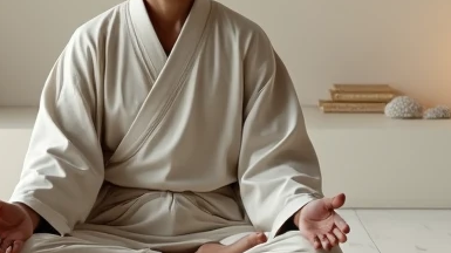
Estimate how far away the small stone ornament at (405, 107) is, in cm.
427.3
